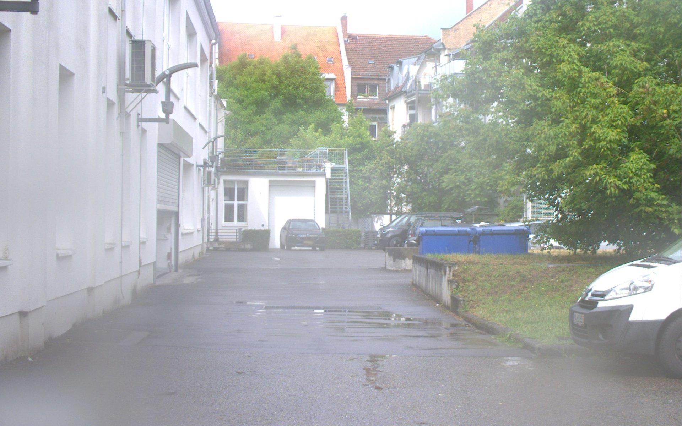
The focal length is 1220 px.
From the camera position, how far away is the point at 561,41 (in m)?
22.6

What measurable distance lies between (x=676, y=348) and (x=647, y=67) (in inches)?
377

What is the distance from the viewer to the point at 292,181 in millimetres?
64196

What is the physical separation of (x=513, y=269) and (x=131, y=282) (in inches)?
264

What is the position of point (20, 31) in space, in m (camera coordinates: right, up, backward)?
(-3.11, 1.72, -11.88)

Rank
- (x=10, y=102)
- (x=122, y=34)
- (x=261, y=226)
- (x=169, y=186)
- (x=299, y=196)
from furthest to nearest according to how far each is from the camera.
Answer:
(x=299, y=196), (x=261, y=226), (x=169, y=186), (x=122, y=34), (x=10, y=102)

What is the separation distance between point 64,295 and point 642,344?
6786 mm

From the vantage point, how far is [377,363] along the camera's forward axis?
12.7 meters

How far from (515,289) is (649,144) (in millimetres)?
3316

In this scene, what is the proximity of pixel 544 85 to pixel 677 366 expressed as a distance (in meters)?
10.5

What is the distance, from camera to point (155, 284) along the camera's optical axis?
25505mm

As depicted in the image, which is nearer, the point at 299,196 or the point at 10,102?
the point at 10,102

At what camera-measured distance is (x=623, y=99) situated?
64.3ft

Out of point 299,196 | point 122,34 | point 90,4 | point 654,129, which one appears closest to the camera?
point 90,4

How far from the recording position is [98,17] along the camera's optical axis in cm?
1661

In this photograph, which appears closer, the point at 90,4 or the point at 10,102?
the point at 10,102

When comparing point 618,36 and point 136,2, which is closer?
point 136,2

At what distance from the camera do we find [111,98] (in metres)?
17.2

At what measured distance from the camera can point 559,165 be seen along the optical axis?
70.6 ft

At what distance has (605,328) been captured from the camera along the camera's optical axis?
1226 centimetres

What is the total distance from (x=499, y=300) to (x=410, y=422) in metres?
11.4

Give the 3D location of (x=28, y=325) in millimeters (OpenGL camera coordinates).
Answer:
(-3181, -1190, -12474)

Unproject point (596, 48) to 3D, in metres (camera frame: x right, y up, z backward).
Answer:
(4.61, 2.85, -21.83)
